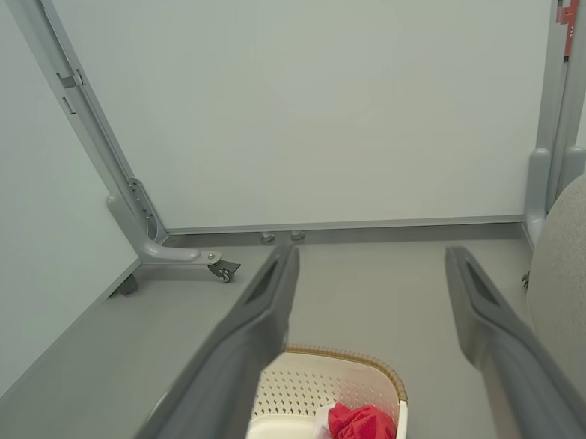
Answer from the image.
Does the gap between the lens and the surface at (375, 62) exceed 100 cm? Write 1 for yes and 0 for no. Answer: 0
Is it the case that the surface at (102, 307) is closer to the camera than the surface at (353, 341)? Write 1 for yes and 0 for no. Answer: 0
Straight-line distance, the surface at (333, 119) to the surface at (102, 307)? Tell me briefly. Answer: Straight line: 73 cm.
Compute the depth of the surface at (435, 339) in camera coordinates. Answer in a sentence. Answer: It's roughly 62 cm from the lens.
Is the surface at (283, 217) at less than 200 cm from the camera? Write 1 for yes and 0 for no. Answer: 1
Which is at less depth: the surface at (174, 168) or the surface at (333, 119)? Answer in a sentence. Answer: The surface at (333, 119) is nearer the lens.
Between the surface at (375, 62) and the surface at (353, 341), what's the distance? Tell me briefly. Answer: 53 cm or so.
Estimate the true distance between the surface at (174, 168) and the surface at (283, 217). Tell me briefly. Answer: Around 29 cm, point to point.
